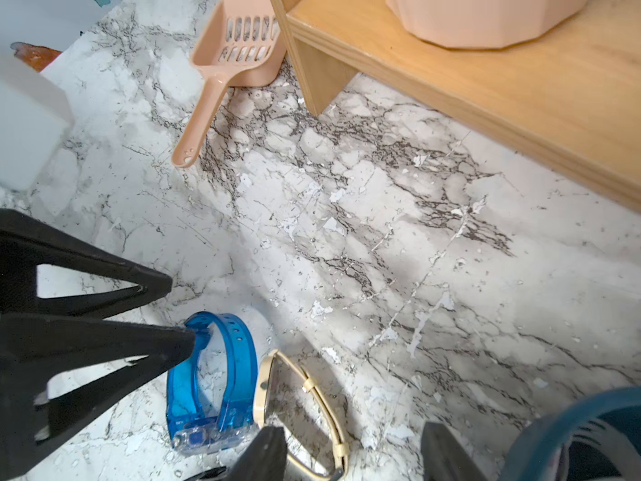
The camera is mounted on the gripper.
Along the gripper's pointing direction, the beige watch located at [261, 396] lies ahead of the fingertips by 5.0 centimeters.
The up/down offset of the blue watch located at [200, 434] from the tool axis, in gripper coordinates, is 5.6 centimeters down.
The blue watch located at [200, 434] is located 10.4 centimeters from the end effector's fingertips.
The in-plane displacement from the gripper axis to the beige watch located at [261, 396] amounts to 4.3 centimeters left and 3.6 centimeters down.
